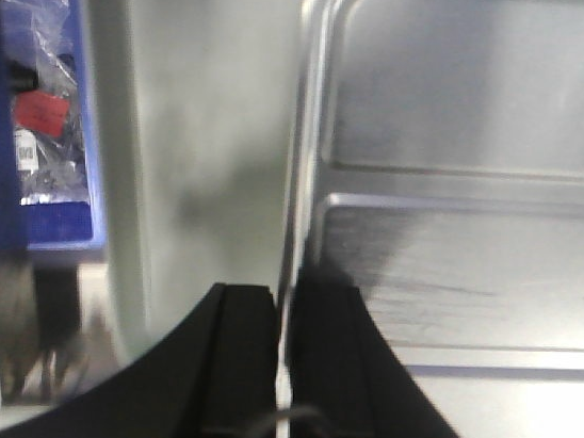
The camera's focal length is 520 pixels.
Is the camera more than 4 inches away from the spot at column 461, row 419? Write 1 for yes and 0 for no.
1

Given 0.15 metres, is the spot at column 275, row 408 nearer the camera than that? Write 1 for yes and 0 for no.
1

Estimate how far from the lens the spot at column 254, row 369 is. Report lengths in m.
0.085

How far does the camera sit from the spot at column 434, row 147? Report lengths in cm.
12.0

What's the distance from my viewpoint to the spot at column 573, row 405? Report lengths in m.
0.149

